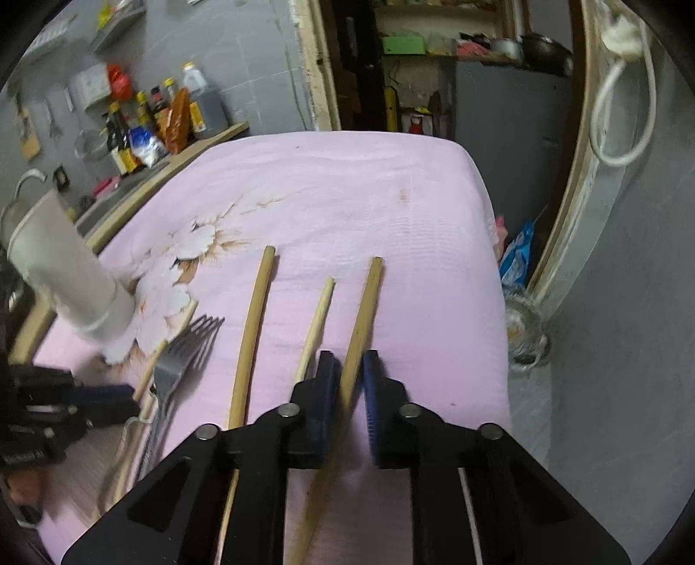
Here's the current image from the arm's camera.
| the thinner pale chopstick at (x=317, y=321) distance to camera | 14 centimeters |
